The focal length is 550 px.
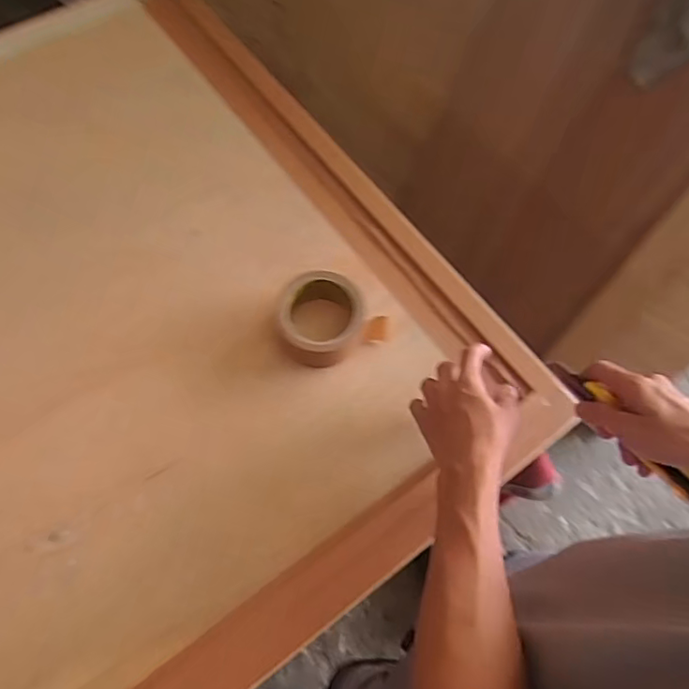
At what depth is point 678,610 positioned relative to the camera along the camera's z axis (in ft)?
0.875

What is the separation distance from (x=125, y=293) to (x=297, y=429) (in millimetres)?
271

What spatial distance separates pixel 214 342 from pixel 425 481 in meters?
0.280

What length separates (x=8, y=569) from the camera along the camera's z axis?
51.8 centimetres

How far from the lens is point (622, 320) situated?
3.992 ft

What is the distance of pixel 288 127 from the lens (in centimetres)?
76.3

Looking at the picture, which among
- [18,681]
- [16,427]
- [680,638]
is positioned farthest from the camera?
[16,427]

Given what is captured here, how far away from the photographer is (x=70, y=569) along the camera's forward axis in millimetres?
528

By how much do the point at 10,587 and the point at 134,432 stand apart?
0.174 m

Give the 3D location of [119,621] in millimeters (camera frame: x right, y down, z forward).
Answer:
(-210, 257, 518)

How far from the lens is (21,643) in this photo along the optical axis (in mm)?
502

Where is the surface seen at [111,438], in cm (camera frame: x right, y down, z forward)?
(-24.6, 9.8, 57.4)

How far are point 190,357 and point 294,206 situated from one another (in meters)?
0.242

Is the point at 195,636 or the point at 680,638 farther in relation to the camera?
the point at 195,636

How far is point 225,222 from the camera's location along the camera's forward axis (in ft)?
2.298

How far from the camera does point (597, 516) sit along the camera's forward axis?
136.3cm

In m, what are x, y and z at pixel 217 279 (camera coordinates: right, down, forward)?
(-0.157, -0.081, 0.674)

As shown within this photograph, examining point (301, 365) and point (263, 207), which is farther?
point (263, 207)

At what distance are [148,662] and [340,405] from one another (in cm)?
29.8

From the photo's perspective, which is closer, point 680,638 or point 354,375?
point 680,638

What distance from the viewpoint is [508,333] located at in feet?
2.104

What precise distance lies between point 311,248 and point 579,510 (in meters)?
1.051

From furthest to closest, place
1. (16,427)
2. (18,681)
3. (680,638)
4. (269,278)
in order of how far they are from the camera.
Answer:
1. (269,278)
2. (16,427)
3. (18,681)
4. (680,638)
